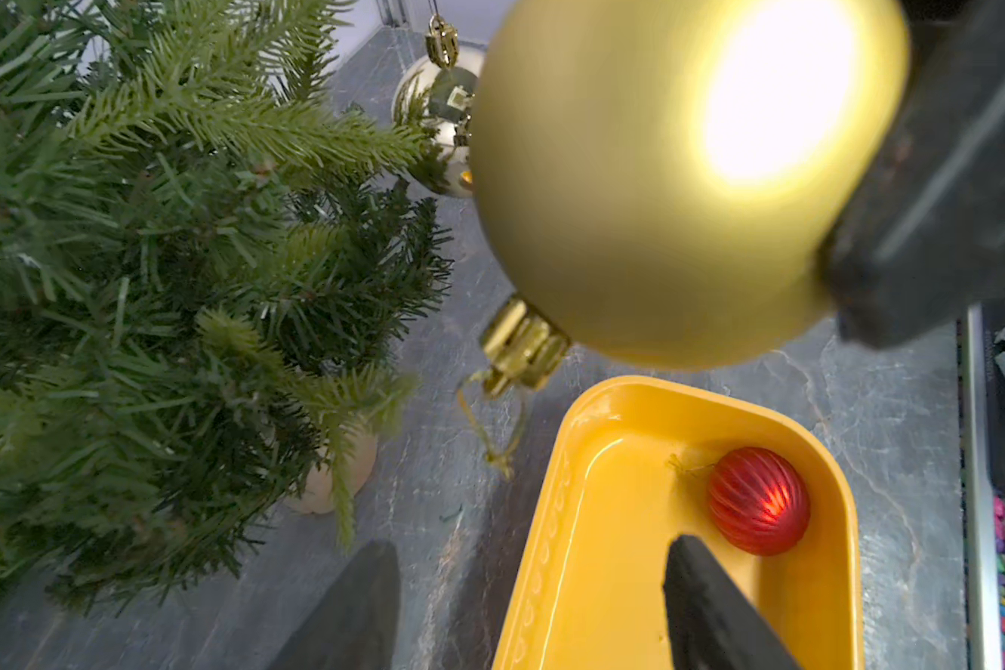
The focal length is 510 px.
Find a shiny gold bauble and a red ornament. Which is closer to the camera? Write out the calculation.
Shiny gold bauble: at (436, 86), depth: about 20.1 cm
Red ornament: at (758, 498), depth: about 29.8 cm
Compare the depths: 20.1 < 29.8
Answer: shiny gold bauble
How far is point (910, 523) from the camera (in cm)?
32.7
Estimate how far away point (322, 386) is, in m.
0.16
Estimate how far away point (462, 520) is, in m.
0.35
